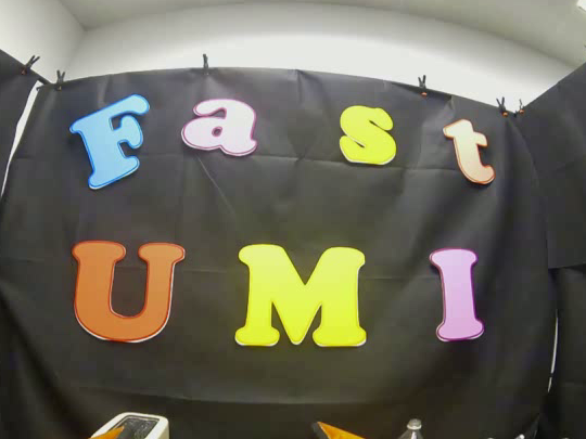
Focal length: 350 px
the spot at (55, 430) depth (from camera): 57.8cm
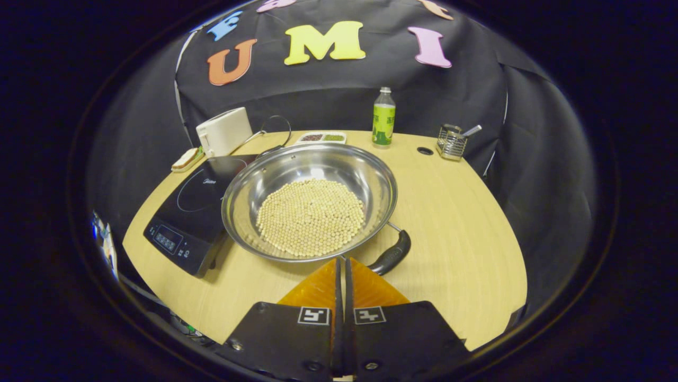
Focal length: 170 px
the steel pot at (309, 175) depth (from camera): 35.8cm
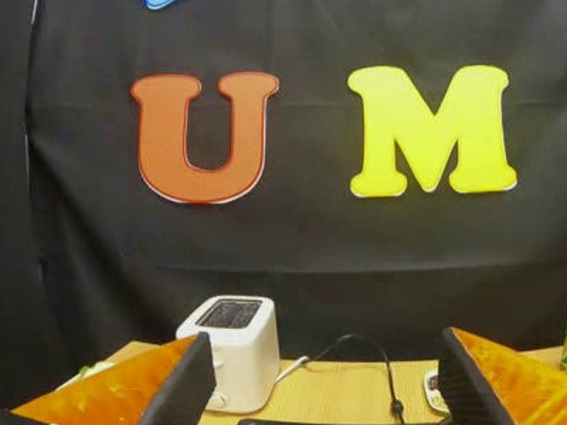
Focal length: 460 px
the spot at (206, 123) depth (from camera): 87.8cm
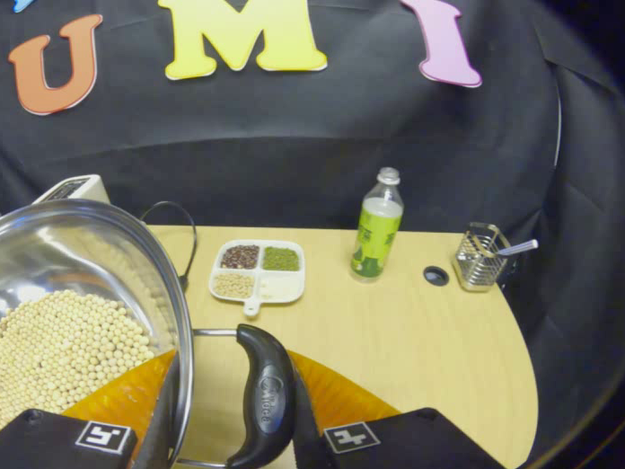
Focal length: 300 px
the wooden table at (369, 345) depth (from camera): 39.3cm
